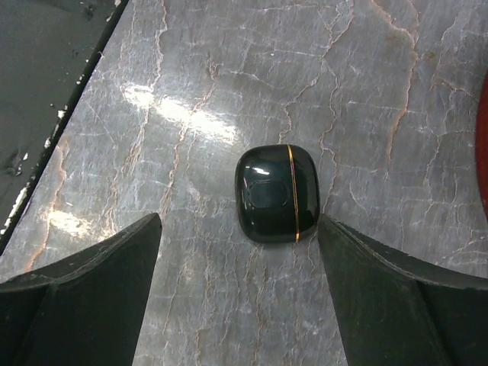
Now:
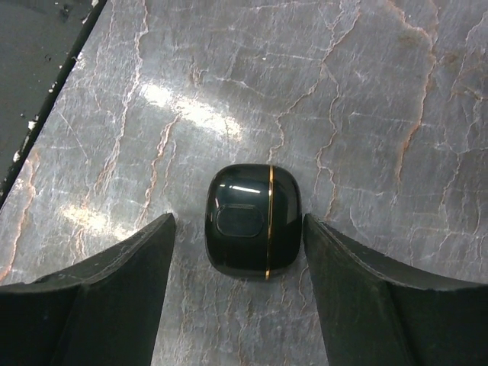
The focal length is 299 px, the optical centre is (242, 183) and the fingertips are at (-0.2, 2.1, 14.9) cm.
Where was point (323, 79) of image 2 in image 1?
[324, 73]
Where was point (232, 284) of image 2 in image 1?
[249, 253]
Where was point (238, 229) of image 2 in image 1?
[268, 201]
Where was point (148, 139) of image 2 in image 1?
[170, 126]
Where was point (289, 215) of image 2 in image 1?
[309, 187]
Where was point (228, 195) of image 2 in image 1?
[254, 173]
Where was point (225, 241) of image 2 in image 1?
[255, 212]
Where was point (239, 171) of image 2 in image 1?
[261, 152]
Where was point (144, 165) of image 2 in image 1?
[167, 149]
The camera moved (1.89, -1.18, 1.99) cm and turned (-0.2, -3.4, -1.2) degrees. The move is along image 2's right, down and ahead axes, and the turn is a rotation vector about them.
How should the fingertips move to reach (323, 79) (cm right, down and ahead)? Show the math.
In image 1: (324, 73)
Lens distortion: small
With the camera's turn undone = (324, 73) rotated by (0.2, 3.4, 1.2) degrees = (346, 72)
Shift in x = 346 − 323 = 23 px
Pixels from centre = 346 − 242 = 104 px
Depth = (focal length × move right − pixels from centre × move ahead) / shift = (299 × 1.89 − 104 × 1.99) / 23 = (565.11 − 206.96) / 23 = 358.15 / 23 = 15.6 cm
Right of the camera = (x − centre x) × depth / focal length = (323 − 242) × 15.6 / 299 = 4.2 cm
Down from the camera = (y − centre y) × depth / focal length = (79 − 183) × 15.6 / 299 = -5.4 cm
Offset = (right, down, depth) − fingertips = (4.2, -5.4, 15.6) − (-0.2, 2.1, 14.9) = (4.4, -7.5, 0.7) cm
Between the fingers? no
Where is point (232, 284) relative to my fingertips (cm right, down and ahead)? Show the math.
In image 1: (249, 253)
Lens distortion: small
With the camera's turn undone = (249, 253) rotated by (0.2, 3.4, 1.2) degrees = (265, 252)
Shift in x = 265 − 232 = 33 px
Pixels from centre = 265 − 242 = 23 px
Depth = (focal length × move right − pixels from centre × move ahead) / shift = (299 × 1.89 − 23 × 1.99) / 33 = (565.11 − 45.77) / 33 = 519.34 / 33 = 15.7 cm
Right of the camera = (x − centre x) × depth / focal length = (232 − 242) × 15.7 / 299 = -0.5 cm
Down from the camera = (y − centre y) × depth / focal length = (284 − 183) × 15.7 / 299 = 5.3 cm
Offset = (right, down, depth) − fingertips = (-0.5, 5.3, 15.7) − (-0.2, 2.1, 14.9) = (-0.3, 3.2, 0.8) cm
Between the fingers? no
